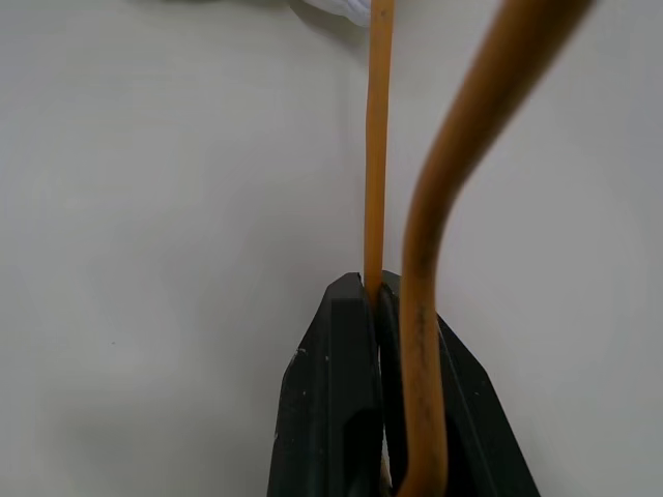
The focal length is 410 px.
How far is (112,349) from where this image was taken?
0.097 m

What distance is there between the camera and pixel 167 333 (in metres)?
0.100

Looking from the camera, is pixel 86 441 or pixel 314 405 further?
pixel 86 441

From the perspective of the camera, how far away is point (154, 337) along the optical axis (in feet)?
0.327

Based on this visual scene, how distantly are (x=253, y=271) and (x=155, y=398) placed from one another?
0.126 feet

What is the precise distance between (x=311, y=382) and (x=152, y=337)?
0.054 meters

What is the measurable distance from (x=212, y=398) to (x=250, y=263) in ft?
0.113

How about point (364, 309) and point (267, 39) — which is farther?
point (267, 39)

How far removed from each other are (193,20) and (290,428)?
4.29 inches

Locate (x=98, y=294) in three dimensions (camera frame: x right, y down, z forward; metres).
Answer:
(-0.055, 0.011, 0.098)

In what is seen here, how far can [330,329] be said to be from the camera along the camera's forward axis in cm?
7.0

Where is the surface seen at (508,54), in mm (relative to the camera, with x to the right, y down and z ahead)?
(42, -45, 94)

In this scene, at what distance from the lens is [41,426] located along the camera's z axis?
0.301 ft

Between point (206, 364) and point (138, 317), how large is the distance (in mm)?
20

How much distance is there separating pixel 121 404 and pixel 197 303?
0.095 feet

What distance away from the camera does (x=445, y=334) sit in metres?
0.072

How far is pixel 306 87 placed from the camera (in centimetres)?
11.7

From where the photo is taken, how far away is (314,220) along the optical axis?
0.109m

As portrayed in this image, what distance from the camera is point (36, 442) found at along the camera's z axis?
0.091 meters

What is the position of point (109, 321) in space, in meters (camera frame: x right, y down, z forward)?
(-0.053, 0.018, 0.098)
